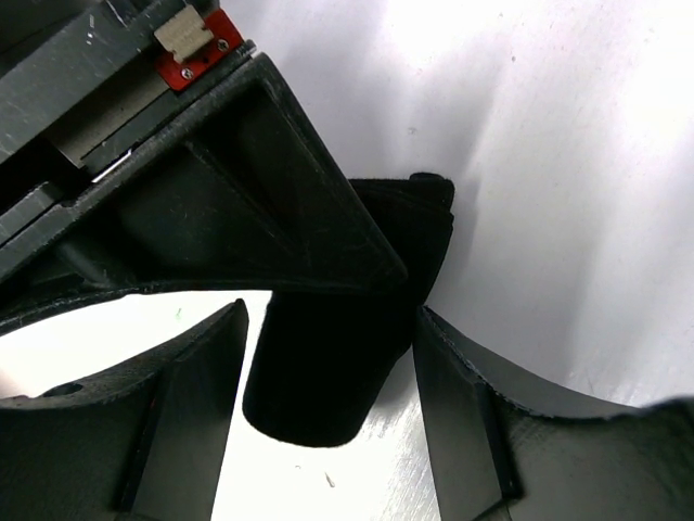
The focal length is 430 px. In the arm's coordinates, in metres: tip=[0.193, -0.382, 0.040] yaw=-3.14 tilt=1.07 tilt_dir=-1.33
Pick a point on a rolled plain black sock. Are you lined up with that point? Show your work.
Rolled plain black sock: at (326, 375)
Where the gripper would land if lowered vertically: (328, 313)
Gap right in the picture ≈ 0.002 m
Gap up in the picture ≈ -0.020 m
Picture right, in the arm's axes = (cos(yaw), sin(yaw)) = (cos(-3.14), sin(-3.14)) = (-1.000, -0.002)
Picture up, in the arm's axes = (-sin(yaw), cos(yaw)) = (0.002, -1.000)
Move = gap right × picture right + gap up × picture up = 0.002 × (-1.000, -0.002) + (-0.020) × (0.002, -1.000) = (-0.002, 0.020) m
Target = tip + move = (0.193, -0.382) + (-0.002, 0.020) = (0.191, -0.362) m
Length of the move = √((-0.002)² + 0.020²) = 0.02010 m
Lined up (within 0.02 m)? 0.02010 ≥ 0.02, so no
